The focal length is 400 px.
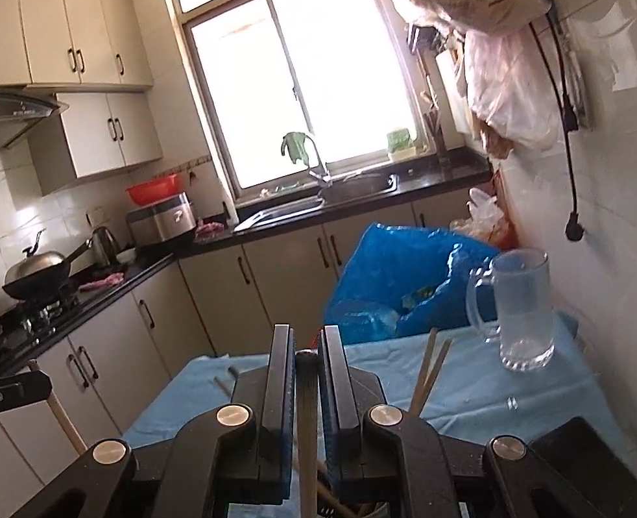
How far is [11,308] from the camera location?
1.359 metres

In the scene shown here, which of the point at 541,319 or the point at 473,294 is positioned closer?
the point at 541,319

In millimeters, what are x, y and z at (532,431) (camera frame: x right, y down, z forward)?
(245, 199, 377)

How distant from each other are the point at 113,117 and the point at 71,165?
1.471ft

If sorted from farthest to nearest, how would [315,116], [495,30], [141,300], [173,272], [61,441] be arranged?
[315,116], [173,272], [141,300], [61,441], [495,30]

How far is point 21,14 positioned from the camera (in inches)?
43.90

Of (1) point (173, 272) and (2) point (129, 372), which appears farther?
(1) point (173, 272)

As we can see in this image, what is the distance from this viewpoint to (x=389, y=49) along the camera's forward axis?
187.8 centimetres

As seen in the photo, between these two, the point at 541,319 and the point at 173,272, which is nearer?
the point at 541,319

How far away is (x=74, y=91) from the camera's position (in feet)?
5.028

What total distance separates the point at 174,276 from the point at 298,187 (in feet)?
2.801

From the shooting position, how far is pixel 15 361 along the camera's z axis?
35.28 inches

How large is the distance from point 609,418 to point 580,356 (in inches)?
5.17

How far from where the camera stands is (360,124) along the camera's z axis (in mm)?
2064

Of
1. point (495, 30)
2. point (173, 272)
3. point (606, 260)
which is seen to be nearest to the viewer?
point (495, 30)

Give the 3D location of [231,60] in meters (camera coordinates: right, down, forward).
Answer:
(-0.501, -1.162, 2.088)

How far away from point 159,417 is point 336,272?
1.136m

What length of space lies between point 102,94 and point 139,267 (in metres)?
0.972

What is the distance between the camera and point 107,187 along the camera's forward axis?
2098 mm

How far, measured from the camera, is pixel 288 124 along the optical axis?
7.078ft

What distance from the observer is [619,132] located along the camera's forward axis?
0.399m

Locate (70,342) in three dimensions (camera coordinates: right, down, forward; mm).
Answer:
(-820, 292, 1123)

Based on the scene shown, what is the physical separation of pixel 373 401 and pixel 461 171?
62.36 inches
